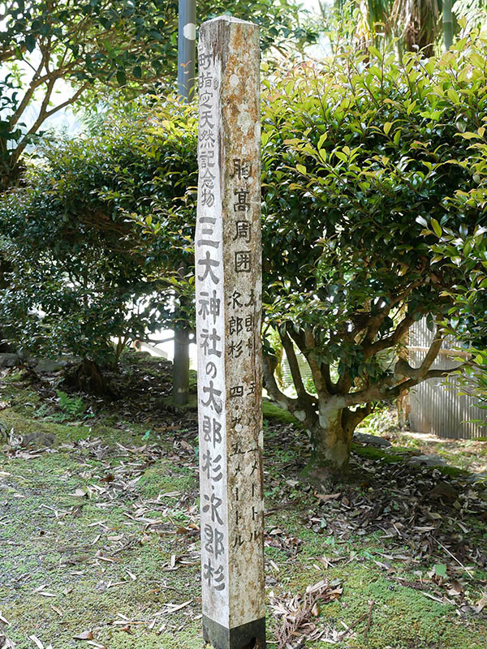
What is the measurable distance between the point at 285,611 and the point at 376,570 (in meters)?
0.62

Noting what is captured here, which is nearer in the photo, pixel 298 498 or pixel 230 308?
pixel 230 308

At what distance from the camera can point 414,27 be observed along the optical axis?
7.06 meters

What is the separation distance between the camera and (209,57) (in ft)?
8.13

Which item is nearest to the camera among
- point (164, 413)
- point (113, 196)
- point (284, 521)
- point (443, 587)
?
point (443, 587)

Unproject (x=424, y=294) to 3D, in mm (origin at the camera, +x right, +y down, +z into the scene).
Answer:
(1024, -172, 3566)

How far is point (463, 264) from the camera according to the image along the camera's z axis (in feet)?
8.98

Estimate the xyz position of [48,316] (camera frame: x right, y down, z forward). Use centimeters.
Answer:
(-190, -8, 616)

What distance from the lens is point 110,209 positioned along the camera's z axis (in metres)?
5.46

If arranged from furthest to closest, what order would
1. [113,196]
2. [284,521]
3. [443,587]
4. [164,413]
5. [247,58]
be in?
1. [164,413]
2. [113,196]
3. [284,521]
4. [443,587]
5. [247,58]

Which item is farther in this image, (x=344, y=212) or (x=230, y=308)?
(x=344, y=212)

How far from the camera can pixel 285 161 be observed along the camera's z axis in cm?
378

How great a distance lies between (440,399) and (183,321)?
405 centimetres

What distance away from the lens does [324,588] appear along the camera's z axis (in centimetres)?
317

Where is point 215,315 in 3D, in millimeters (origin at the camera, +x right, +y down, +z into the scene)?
(-113, -34, 2553)

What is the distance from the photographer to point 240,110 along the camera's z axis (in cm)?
250

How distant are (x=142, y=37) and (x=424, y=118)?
4.91 m

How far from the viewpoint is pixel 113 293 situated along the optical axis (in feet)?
19.1

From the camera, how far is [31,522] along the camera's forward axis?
12.6 ft

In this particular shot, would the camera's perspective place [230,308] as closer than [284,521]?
Yes

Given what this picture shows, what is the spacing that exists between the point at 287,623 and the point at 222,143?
7.03 ft

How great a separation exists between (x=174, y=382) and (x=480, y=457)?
3.64 metres

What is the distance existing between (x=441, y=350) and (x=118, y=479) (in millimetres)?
4296
